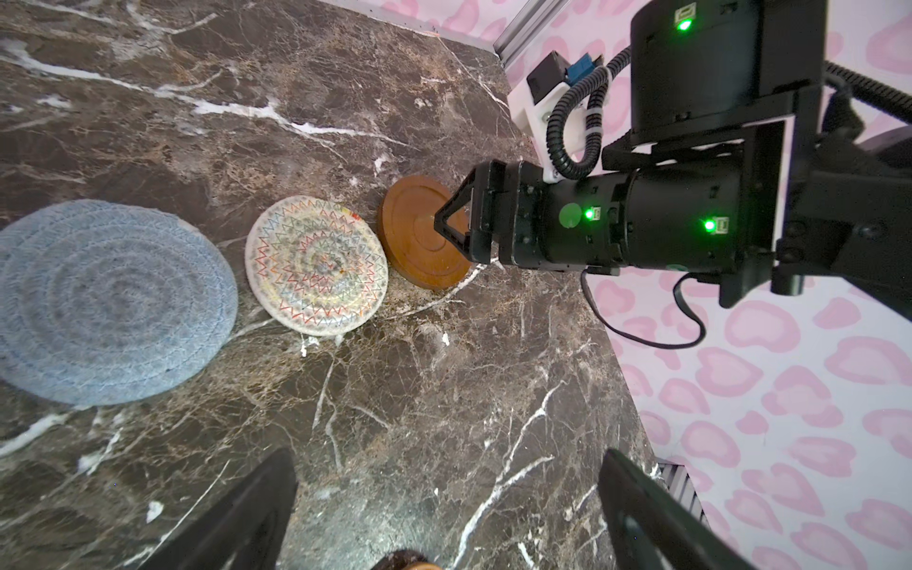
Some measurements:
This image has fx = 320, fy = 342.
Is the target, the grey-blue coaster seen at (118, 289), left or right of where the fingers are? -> Easy: left.
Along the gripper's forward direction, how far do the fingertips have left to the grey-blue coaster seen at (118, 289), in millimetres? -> The grey-blue coaster seen at (118, 289) is 97 millimetres ahead.
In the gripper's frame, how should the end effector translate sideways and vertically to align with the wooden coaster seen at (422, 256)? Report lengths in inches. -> Aligning the claw with the wooden coaster seen at (422, 256) in the tool frame takes 0.7 inches left and 1.0 inches down.
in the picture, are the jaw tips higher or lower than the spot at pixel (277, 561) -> The jaw tips are higher in the picture.
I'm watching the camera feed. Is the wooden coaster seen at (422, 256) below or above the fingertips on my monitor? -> In the photo, the wooden coaster seen at (422, 256) is above the fingertips.
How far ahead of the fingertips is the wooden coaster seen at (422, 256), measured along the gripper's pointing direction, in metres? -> Still 0.223 metres.
